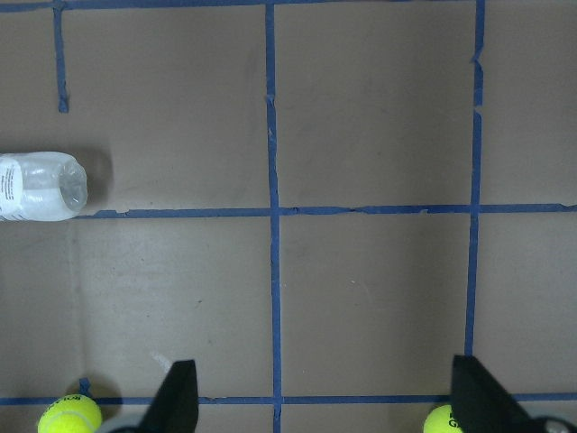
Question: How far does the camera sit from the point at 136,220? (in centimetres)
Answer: about 50.1cm

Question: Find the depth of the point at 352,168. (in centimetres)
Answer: about 49.0cm

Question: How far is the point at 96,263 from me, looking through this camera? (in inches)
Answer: about 20.0in

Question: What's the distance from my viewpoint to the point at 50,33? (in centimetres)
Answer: about 47.5cm

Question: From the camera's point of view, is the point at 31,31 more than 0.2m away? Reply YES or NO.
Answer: YES

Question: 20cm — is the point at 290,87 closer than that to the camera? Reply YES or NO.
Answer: NO

